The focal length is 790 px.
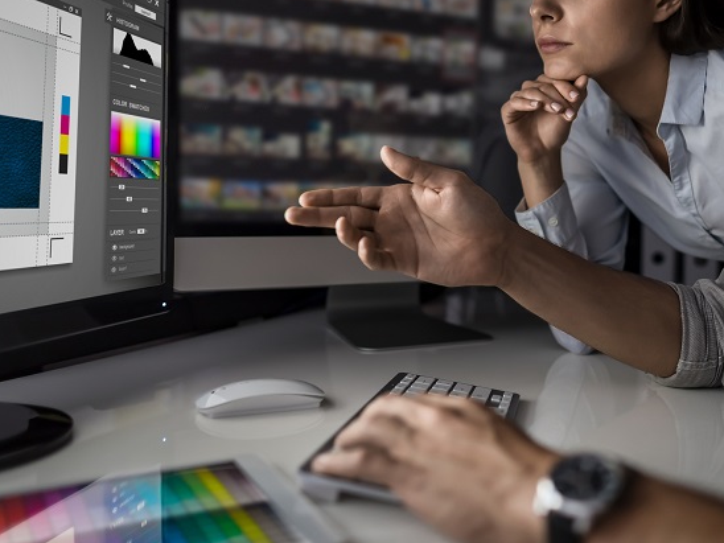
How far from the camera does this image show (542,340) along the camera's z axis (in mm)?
1299

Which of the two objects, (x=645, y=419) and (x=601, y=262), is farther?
(x=601, y=262)

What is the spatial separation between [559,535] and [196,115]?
90 centimetres

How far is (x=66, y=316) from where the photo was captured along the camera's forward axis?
0.84 meters

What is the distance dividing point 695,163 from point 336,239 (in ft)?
2.11

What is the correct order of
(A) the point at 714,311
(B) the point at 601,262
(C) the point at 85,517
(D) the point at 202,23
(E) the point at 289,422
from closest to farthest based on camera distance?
(C) the point at 85,517, (E) the point at 289,422, (A) the point at 714,311, (D) the point at 202,23, (B) the point at 601,262

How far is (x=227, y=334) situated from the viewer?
4.40 ft

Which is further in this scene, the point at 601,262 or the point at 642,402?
the point at 601,262

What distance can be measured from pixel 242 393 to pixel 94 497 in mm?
238

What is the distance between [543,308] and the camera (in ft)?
3.35

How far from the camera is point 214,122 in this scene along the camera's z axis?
121cm

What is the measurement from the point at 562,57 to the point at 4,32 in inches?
36.6

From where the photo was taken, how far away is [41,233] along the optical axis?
801 mm

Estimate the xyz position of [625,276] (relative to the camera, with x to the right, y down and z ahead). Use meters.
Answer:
(0.36, 0.01, 1.05)

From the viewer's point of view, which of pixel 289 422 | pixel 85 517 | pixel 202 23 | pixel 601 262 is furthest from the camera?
pixel 601 262

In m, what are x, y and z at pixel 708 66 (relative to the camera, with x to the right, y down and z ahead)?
(0.60, -0.35, 1.31)

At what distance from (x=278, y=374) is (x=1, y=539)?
0.52m

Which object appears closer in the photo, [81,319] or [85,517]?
[85,517]

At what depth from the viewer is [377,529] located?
0.58 m

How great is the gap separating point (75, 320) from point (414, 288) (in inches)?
29.7

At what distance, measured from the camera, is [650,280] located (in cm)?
105

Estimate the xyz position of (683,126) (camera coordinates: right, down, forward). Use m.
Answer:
(0.56, -0.25, 1.33)

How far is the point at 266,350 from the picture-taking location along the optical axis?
1.21 m
